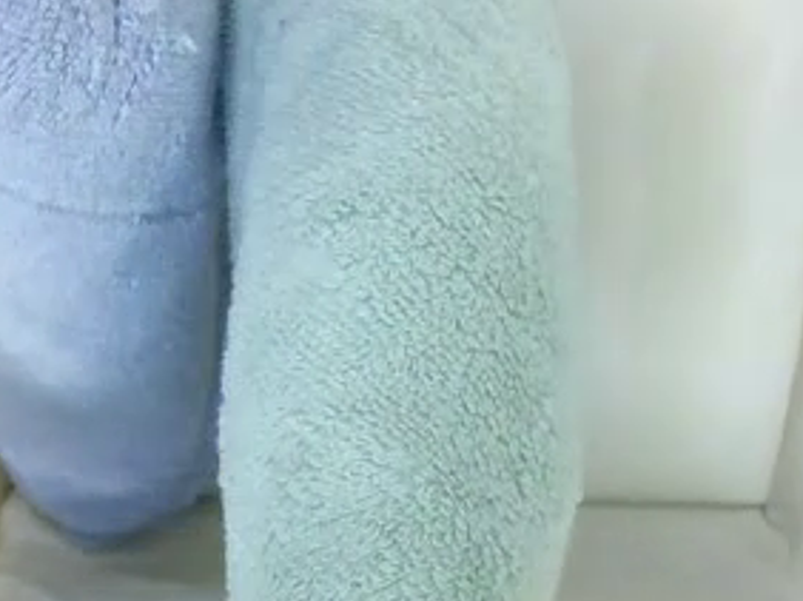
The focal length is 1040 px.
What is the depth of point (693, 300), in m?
0.310
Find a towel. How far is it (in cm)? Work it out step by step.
Position in the image: (397, 351)
Opposite edges: (223, 441), (576, 441)
Span in the image = 576 - 223 = 353 px
Physical span ~ 4.8 cm
Depth = focal length * physical span / span in the image = 1040 * 4.8 / 353 = 14.1 cm
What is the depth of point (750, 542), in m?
0.316
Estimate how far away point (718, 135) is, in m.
0.293
